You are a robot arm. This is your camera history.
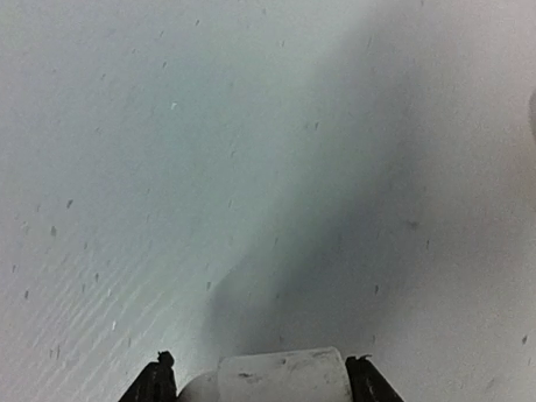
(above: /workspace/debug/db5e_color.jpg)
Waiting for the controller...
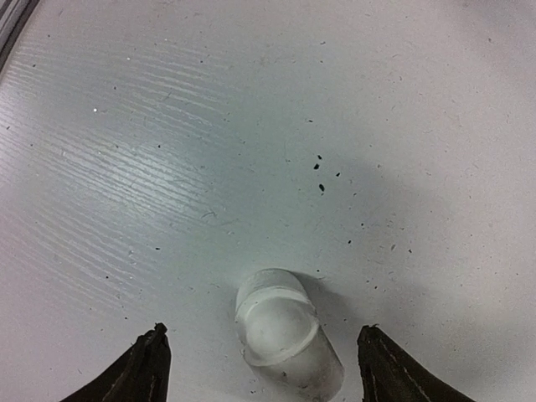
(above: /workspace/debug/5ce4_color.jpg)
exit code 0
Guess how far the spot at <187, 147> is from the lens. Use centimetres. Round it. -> 14 centimetres.
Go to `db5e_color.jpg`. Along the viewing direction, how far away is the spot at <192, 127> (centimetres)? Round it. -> 14 centimetres.
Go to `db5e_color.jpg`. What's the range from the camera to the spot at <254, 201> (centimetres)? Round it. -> 13 centimetres.
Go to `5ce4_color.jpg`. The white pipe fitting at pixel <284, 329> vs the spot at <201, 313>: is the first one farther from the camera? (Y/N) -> N.
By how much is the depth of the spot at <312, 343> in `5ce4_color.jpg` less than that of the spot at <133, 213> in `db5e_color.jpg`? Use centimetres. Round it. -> 4 centimetres.
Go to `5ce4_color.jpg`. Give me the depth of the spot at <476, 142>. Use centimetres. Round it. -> 15 centimetres.
